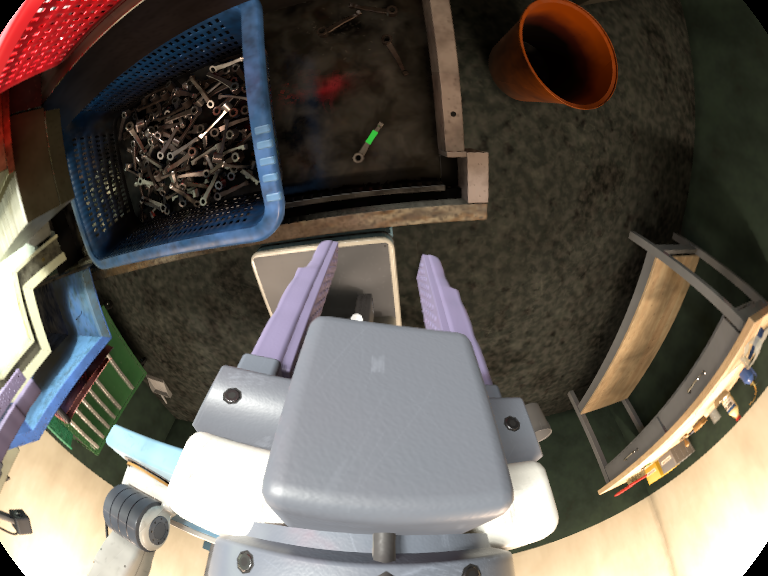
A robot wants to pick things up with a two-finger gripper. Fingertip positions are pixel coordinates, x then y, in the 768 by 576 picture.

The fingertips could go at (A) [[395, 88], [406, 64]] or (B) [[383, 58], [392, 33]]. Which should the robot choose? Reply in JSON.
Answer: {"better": "B", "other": "slips"}

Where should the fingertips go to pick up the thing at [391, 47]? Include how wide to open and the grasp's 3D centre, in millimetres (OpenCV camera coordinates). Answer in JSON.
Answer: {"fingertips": [[388, 31], [397, 82]], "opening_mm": 89, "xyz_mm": [14, -342, 309]}

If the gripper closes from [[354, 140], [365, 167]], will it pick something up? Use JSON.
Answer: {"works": true}

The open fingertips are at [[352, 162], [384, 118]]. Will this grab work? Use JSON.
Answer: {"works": true}

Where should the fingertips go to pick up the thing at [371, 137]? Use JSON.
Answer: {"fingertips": [[354, 164], [385, 118]]}

